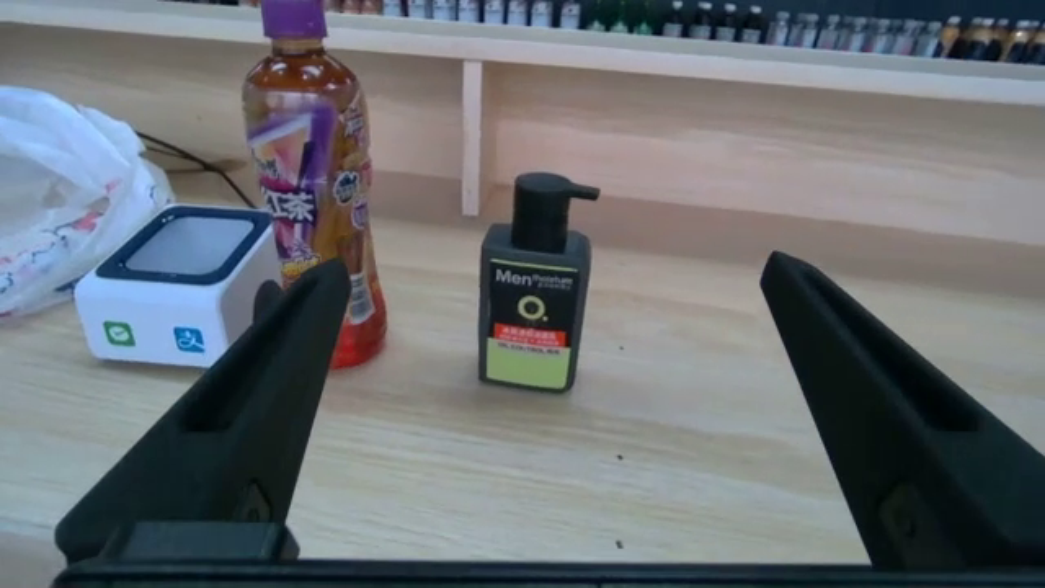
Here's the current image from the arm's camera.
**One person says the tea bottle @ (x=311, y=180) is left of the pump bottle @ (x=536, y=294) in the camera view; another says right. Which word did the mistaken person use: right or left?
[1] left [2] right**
[2] right

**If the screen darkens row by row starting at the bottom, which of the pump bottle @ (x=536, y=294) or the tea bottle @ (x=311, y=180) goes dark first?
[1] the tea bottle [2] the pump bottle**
[2] the pump bottle

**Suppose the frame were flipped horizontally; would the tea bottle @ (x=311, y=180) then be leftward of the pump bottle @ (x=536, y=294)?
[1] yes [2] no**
[2] no

